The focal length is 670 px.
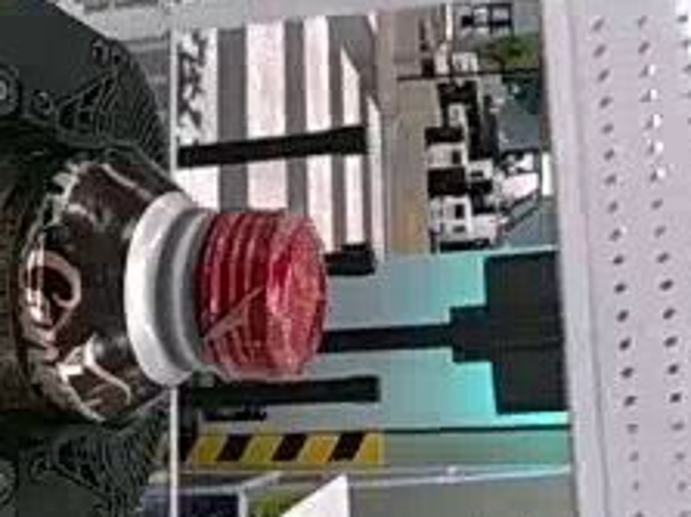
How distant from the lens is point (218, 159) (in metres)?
1.77

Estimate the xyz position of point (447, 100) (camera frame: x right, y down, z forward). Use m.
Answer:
(1.495, -2.287, 9.727)

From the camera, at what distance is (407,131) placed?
8297 millimetres

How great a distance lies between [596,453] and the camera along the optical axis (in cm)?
36.4

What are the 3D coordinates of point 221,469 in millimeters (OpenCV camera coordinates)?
(-386, 664, 2124)

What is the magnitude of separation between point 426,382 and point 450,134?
7.90 m

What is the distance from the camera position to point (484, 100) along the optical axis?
9.54 m

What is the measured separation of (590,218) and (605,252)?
0.02 metres

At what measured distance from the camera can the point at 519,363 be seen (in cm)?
133.3

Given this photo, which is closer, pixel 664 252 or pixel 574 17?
pixel 664 252

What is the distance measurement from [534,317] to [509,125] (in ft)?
28.22

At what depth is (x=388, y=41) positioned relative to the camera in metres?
7.10

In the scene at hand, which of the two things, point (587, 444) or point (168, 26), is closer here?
point (587, 444)

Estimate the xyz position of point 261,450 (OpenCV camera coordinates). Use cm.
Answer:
(-26.3, 61.3, 214.5)

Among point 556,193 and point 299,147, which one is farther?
point 299,147

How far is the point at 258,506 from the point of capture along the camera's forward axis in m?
1.79

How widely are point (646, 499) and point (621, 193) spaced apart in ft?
0.57

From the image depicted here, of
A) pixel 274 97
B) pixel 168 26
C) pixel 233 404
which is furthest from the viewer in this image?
pixel 274 97

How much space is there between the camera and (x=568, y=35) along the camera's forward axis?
403 mm

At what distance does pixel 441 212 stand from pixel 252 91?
6.28 m

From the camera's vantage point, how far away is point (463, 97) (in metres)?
9.65

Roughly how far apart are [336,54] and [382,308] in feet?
12.21

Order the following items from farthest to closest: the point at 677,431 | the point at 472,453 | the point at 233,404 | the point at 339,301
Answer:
the point at 339,301 > the point at 472,453 > the point at 233,404 > the point at 677,431
